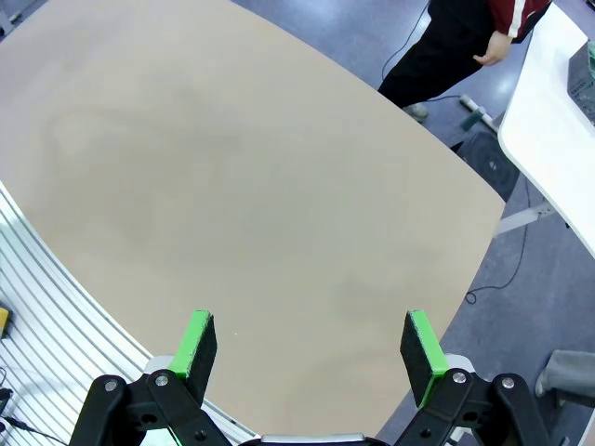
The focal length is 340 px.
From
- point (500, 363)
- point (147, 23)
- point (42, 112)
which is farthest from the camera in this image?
point (500, 363)

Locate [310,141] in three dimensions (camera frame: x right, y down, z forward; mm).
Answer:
(19, -147, 549)

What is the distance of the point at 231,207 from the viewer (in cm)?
50.2

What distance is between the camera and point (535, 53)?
2.533ft

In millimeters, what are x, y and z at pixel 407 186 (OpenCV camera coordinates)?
(187, -75, 558)

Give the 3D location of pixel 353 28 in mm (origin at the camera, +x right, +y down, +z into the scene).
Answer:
(337, -1237, 1795)

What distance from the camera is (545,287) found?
1571 millimetres

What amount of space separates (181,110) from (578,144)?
1.02m

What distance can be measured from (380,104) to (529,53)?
0.67 m

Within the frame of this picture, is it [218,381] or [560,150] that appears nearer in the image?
[218,381]

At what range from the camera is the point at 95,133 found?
49.6cm

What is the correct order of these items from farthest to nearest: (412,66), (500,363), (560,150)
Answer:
1. (500,363)
2. (412,66)
3. (560,150)

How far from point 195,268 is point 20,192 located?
364 millimetres

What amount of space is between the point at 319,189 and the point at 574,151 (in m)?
0.76

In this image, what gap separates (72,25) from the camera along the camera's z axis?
0.55 meters

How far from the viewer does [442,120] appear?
1.72 m

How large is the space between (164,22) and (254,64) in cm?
23.6

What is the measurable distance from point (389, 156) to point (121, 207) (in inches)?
17.85

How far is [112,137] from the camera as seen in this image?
0.50 meters

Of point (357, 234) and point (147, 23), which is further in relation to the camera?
point (147, 23)

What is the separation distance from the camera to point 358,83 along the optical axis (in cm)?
59.7

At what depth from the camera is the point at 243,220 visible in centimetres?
50.0

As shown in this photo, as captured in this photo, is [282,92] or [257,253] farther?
[282,92]
